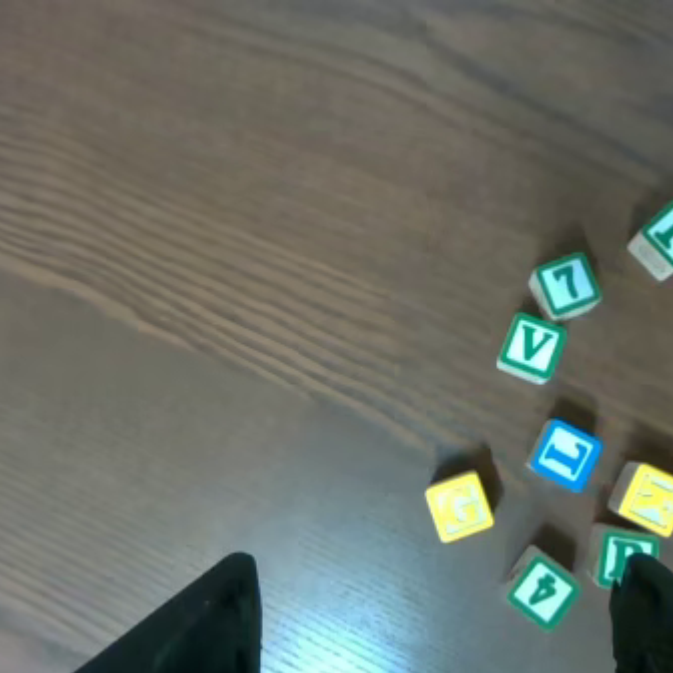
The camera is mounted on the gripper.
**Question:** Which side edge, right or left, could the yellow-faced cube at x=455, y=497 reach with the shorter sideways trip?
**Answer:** right

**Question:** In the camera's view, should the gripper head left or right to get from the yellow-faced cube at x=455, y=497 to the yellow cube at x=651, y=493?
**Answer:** right

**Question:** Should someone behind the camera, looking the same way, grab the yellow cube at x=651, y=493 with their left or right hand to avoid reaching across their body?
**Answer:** right

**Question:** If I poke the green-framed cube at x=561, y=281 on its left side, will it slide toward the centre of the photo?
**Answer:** no

